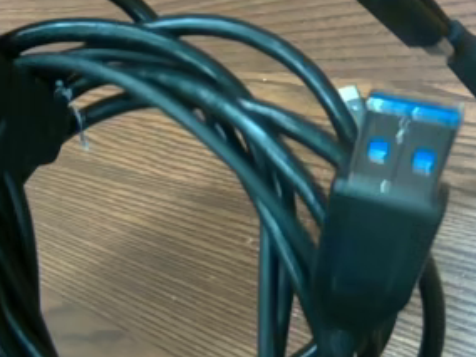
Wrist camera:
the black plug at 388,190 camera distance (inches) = 3.0
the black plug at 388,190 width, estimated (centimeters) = 1.5
